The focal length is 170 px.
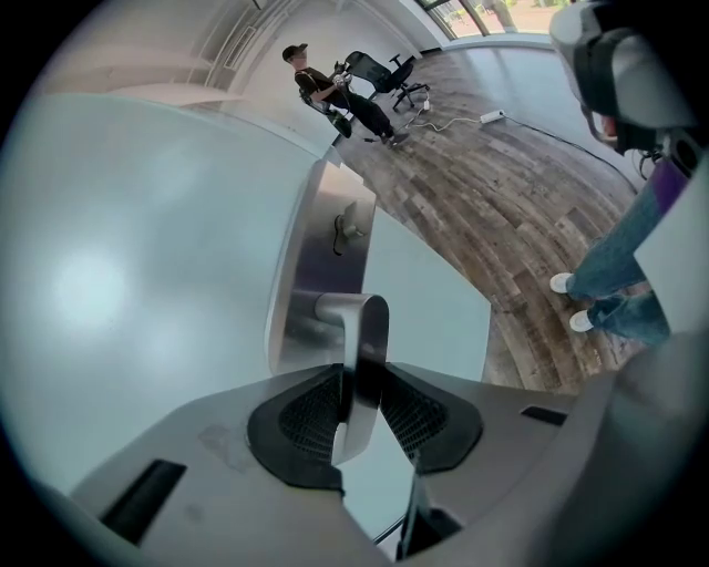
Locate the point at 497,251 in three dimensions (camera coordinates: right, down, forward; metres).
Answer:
(0.776, -0.169, 0.762)

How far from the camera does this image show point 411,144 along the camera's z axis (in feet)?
4.91

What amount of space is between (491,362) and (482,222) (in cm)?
80.4

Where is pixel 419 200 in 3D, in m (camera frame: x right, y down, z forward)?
(0.513, -0.680, 1.271)

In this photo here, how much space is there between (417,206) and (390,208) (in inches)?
12.13

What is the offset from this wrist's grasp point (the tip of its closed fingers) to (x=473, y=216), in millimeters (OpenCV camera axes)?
(732, -475, 796)

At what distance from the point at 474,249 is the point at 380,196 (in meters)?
1.18

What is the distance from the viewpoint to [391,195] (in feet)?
5.08

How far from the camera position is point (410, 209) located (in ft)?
4.33

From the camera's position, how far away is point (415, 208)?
1279mm

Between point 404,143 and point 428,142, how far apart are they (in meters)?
0.38

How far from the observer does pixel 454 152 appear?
3.530 feet

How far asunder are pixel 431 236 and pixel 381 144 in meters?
1.84

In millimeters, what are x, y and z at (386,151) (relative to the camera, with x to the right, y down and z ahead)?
(368, -1703, 1829)

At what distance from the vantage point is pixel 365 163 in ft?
7.09

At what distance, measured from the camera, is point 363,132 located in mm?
2559

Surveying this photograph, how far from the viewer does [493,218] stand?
805 mm

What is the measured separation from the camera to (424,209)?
121.0 cm

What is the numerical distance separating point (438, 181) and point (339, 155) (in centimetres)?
290.1
